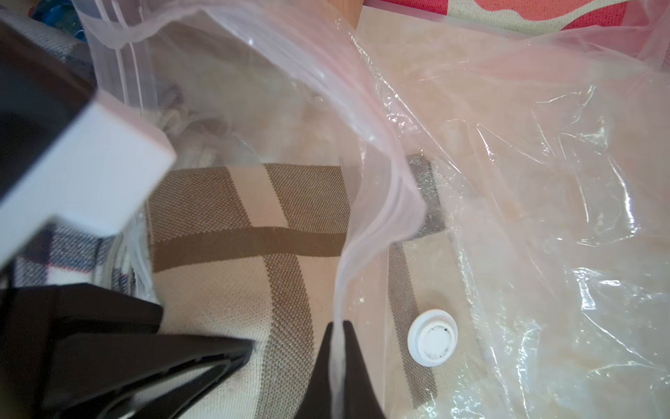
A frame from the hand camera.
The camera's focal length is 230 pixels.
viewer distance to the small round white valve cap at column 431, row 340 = 26 cm.
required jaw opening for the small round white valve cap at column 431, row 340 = 5 cm.
